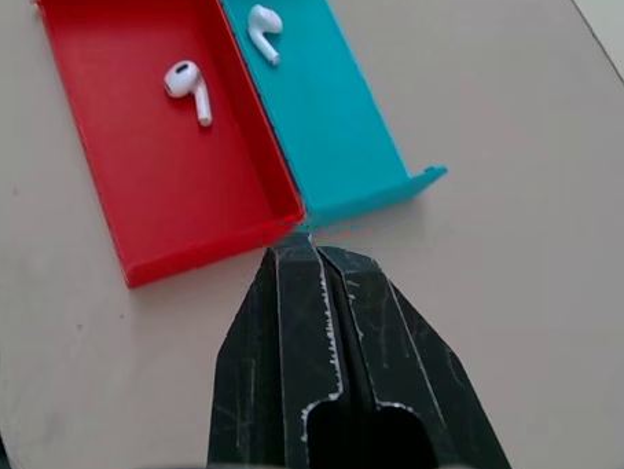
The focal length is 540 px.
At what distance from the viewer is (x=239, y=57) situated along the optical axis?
0.24 metres

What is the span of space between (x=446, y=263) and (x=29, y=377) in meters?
0.19

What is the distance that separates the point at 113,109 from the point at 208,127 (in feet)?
0.15

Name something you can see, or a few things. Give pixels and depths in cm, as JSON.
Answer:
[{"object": "red tray", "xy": [168, 178], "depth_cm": 24.3}]

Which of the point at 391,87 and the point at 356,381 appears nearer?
the point at 356,381

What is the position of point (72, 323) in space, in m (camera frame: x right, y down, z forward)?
(-0.098, 0.036, 0.215)

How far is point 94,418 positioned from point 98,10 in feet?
0.63

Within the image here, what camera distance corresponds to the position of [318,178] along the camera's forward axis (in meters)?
0.27

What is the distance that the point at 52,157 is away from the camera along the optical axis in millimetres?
232

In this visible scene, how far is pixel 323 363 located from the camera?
0.205 feet

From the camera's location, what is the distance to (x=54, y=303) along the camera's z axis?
0.21 metres

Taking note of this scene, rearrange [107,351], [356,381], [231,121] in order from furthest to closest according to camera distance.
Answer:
[231,121] > [107,351] > [356,381]

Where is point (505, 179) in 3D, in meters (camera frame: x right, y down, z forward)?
(0.106, -0.030, 0.305)

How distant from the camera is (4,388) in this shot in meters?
0.20

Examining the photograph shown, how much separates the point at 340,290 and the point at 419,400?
1.9 centimetres

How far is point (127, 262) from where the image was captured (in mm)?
225

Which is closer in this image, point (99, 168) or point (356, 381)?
point (356, 381)

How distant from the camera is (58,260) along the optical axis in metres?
0.22
